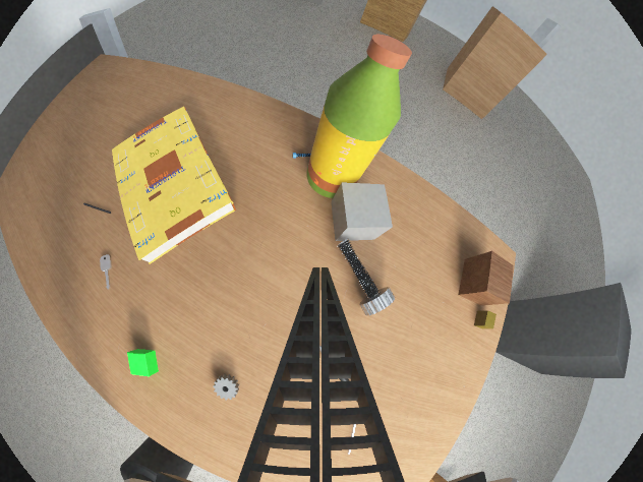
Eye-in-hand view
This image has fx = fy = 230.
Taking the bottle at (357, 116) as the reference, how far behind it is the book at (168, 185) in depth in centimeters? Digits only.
7.1
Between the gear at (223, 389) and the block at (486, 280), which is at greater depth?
block
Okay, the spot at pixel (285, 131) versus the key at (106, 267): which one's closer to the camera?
key at (106, 267)
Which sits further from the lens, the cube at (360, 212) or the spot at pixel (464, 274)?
spot at pixel (464, 274)
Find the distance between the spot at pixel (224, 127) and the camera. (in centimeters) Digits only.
29.2
